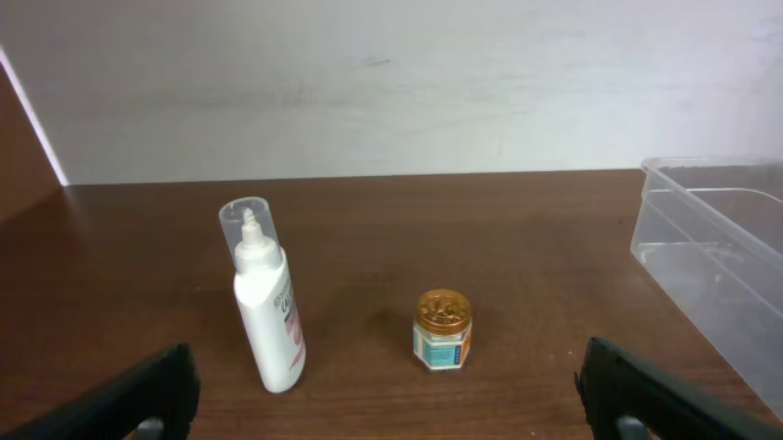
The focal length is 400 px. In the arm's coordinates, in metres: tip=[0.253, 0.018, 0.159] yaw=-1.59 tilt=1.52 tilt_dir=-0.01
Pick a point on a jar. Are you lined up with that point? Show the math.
Jar: pixel (444, 322)
Spot straight below the gripper: below the picture
Offset right in the picture ≈ 0.032 m
Offset up in the picture ≈ 0.143 m
Picture right, in the arm's axes = (cos(yaw), sin(yaw)) = (cos(-1.59), sin(-1.59)) = (-0.019, -1.000)
Picture up, in the arm's axes = (-sin(yaw), cos(yaw)) = (1.000, -0.019)
Move = offset right × picture right + offset up × picture up = 0.032 × (-0.019, -1.000) + 0.143 × (1.000, -0.019) = (0.142, -0.035) m
New position = tip + move = (0.253, 0.018) + (0.142, -0.035) = (0.395, -0.017) m
Length of the move = √(0.142² + (-0.035)²) = 0.146 m
Lined up (within 0.02 m)? 0.146 ≥ 0.02, so no
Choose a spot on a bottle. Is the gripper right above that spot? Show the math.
Bottle: pixel (262, 279)
Spot straight below the gripper: below the picture
Offset right in the picture ≈ -0.081 m
Offset up in the picture ≈ 0.124 m
Picture right, in the arm's axes = (cos(yaw), sin(yaw)) = (cos(-1.59), sin(-1.59)) = (-0.019, -1.000)
Picture up, in the arm's axes = (-sin(yaw), cos(yaw)) = (1.000, -0.019)
Move = offset right × picture right + offset up × picture up = -0.081 × (-0.019, -1.000) + 0.124 × (1.000, -0.019) = (0.126, 0.079) m
New position = tip + move = (0.253, 0.018) + (0.126, 0.079) = (0.379, 0.097) m
Length of the move = √(0.126² + 0.079²) = 0.149 m
Lined up (within 0.02 m)? 0.149 ≥ 0.02, so no
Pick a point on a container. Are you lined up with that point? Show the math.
Container: pixel (707, 234)
Spot straight below the gripper: below the picture
Offset right in the picture ≈ 0.241 m
Offset up in the picture ≈ 0.197 m
Picture right, in the arm's axes = (cos(yaw), sin(yaw)) = (cos(-1.59), sin(-1.59)) = (-0.019, -1.000)
Picture up, in the arm's axes = (-sin(yaw), cos(yaw)) = (1.000, -0.019)
Move = offset right × picture right + offset up × picture up = 0.241 × (-0.019, -1.000) + 0.197 × (1.000, -0.019) = (0.192, -0.245) m
New position = tip + move = (0.253, 0.018) + (0.192, -0.245) = (0.445, -0.227) m
Length of the move = √(0.192² + (-0.245)²) = 0.311 m
Lined up (within 0.02 m)? 0.311 ≥ 0.02, so no
